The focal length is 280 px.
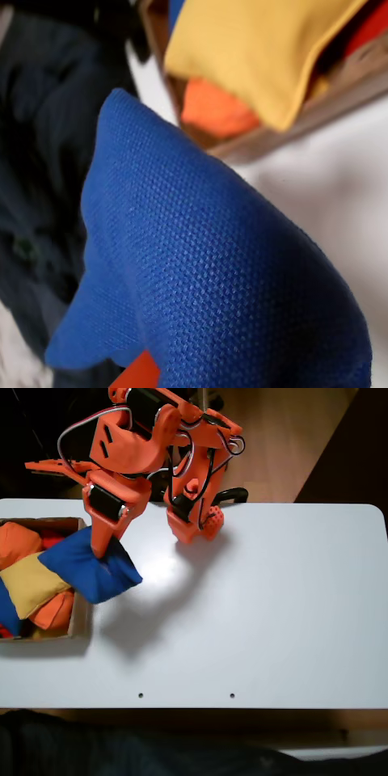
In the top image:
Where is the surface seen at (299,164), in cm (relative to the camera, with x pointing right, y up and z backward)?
(8.9, 2.5, -23.3)

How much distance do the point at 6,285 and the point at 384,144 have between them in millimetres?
672

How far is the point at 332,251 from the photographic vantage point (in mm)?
230

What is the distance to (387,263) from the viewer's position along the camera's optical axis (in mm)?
204

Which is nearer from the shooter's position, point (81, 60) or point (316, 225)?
point (316, 225)

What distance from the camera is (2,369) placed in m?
0.635

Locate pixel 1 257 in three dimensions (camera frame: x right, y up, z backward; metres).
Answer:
(-0.385, -0.127, -0.575)

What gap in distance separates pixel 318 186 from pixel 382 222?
5.2 cm

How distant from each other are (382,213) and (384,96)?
81 millimetres

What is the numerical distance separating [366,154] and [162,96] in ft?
0.706

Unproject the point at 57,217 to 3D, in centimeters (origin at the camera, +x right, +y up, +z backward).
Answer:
(-21.8, -3.7, -46.0)

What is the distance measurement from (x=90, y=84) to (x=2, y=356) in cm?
64.2

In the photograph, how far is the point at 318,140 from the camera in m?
0.219

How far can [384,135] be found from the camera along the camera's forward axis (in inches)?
7.42

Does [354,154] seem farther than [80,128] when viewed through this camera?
No

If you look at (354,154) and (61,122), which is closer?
(354,154)

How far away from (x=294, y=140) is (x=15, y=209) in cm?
42.5

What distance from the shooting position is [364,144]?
0.650ft

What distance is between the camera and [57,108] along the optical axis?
0.451 meters

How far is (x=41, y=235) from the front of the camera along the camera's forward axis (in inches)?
17.70

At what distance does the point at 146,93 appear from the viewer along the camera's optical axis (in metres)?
0.335
